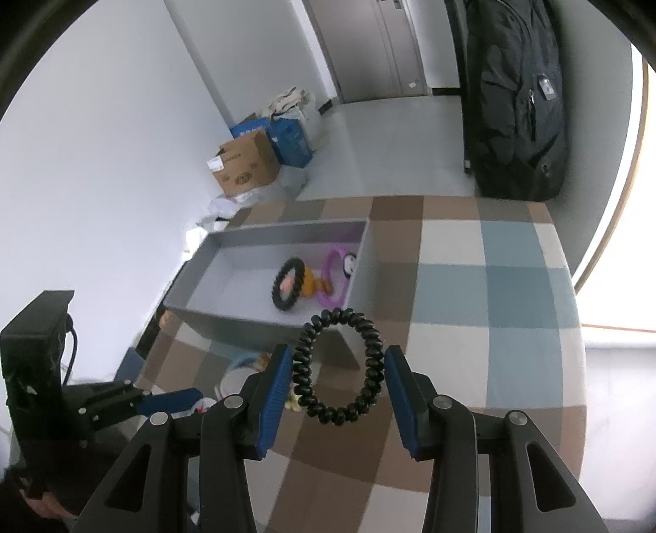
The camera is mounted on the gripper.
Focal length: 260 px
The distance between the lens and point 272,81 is 145 cm.
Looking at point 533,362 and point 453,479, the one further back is point 533,362.
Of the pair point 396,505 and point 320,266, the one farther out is point 320,266.
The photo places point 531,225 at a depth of 21 cm.
